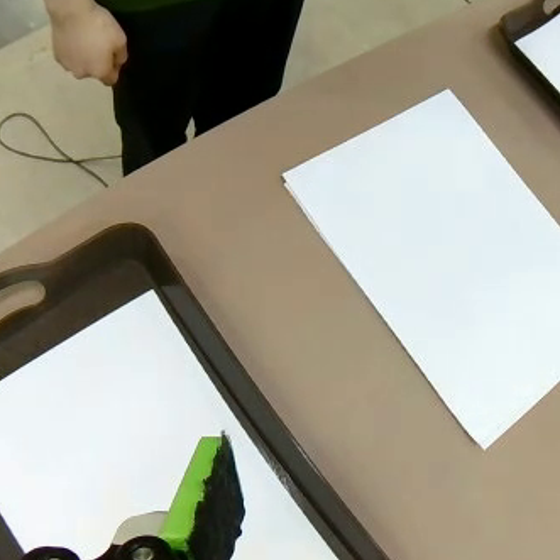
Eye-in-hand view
Measure longest side of the paper at <462, 261>. (Unit: cm) 30.0
